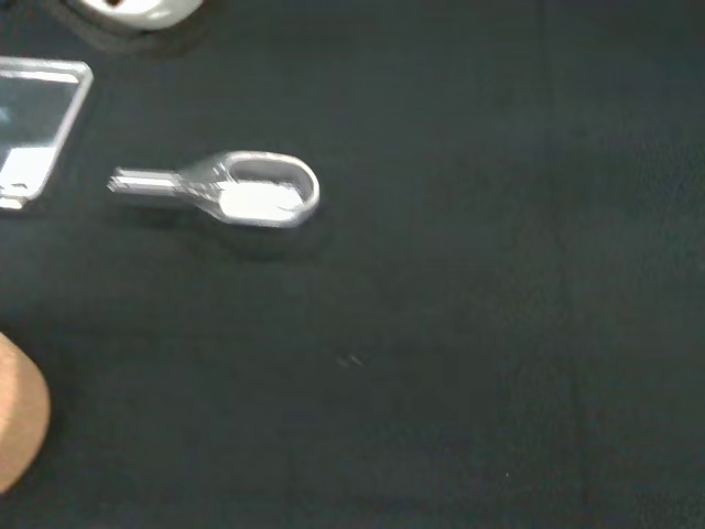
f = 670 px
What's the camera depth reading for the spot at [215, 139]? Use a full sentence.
The distance between the camera and the spot at [215, 139] comes out to 37.4 centimeters.
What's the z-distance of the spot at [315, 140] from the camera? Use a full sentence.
From the viewpoint of this photo, the spot at [315, 140] is 37.2 centimeters away.
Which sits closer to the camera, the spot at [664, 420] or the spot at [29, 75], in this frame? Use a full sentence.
Of the two, the spot at [664, 420] and the spot at [29, 75], the one nearest the camera is the spot at [664, 420].
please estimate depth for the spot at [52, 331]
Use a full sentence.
From the viewpoint of this photo, the spot at [52, 331] is 31.5 centimeters away.
